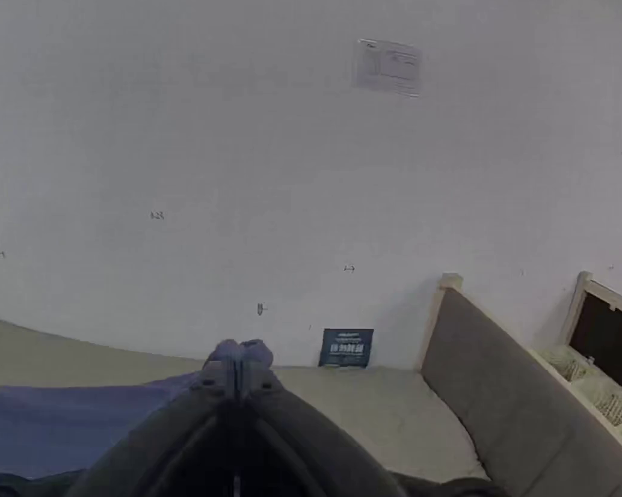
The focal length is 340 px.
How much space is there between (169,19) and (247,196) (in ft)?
1.95

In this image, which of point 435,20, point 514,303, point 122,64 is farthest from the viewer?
point 514,303

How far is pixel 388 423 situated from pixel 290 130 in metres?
0.87

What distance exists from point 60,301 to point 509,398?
1.37 m

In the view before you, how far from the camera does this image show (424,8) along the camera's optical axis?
900mm

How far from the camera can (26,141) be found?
2.645ft

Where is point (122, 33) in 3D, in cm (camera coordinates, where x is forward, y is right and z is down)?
(77.5, -54.3, -64.8)

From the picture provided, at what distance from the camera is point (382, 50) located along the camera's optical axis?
922 millimetres

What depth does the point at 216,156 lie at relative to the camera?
93.4 cm

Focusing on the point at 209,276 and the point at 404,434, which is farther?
the point at 209,276

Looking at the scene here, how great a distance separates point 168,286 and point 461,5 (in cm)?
136.9

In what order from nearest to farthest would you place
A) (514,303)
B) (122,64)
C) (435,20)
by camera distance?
(122,64) < (435,20) < (514,303)

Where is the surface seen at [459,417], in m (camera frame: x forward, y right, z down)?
(0.842, 0.428, 0.470)

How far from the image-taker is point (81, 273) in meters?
0.96

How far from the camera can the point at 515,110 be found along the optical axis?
1.04 metres

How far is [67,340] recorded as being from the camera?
96.6cm

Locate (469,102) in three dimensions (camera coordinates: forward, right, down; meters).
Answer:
(1.010, 0.548, -0.464)

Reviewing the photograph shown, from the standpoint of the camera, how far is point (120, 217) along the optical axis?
932 mm

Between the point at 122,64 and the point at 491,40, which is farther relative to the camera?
the point at 491,40

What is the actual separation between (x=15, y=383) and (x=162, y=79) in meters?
1.01

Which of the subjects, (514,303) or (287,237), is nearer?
(287,237)

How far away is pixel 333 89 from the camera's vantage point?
935mm

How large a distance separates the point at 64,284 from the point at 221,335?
0.58 metres
